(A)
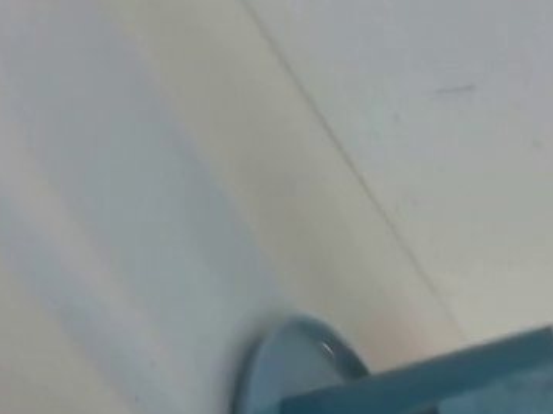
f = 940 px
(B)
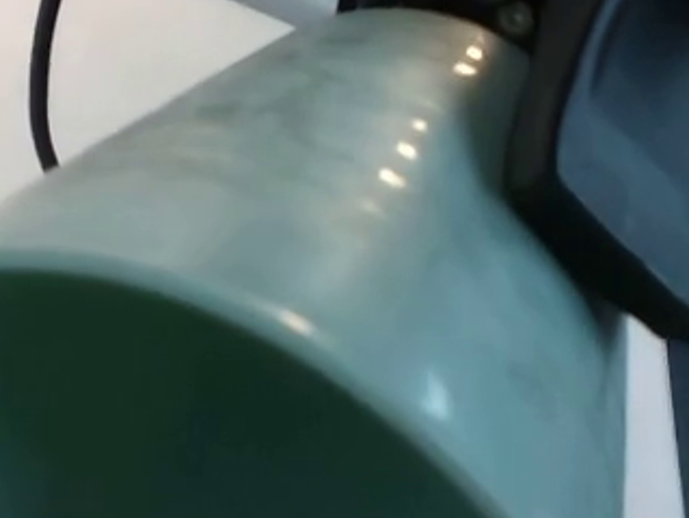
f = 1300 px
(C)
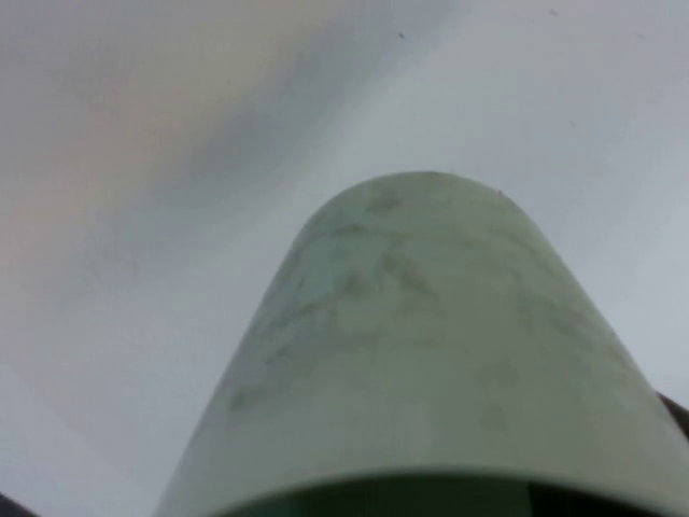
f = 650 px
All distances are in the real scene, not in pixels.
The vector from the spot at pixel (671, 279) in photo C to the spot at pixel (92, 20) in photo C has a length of 22 cm.
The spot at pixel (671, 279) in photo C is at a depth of 24 cm.
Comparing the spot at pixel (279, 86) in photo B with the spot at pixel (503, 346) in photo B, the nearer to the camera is the spot at pixel (503, 346) in photo B.
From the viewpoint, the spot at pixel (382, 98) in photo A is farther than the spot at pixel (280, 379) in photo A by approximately 20 cm.
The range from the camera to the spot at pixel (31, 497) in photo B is 16 cm.
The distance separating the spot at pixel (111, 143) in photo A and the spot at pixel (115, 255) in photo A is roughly 6 cm.
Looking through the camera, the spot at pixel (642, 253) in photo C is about 23 cm away.
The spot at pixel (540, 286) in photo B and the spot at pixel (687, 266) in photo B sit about 2 cm from each other.
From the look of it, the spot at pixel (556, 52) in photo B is 15 cm from the camera.
